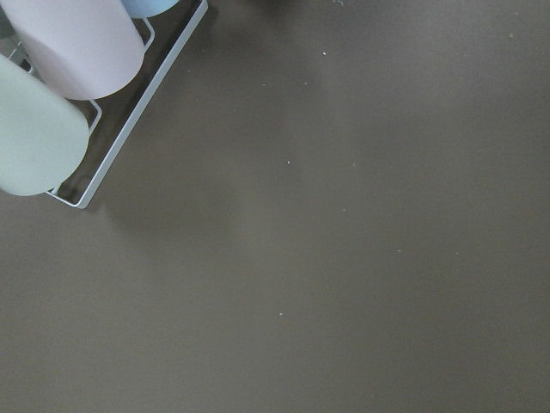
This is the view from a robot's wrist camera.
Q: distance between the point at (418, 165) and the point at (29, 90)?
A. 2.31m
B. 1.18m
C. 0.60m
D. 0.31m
D.
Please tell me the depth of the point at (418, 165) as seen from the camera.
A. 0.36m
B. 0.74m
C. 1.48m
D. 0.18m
A.
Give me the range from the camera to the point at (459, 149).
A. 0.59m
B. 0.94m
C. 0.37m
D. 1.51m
C.
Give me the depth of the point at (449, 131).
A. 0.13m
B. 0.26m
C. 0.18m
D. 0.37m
D.
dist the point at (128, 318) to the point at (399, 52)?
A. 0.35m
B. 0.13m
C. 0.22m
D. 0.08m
A.
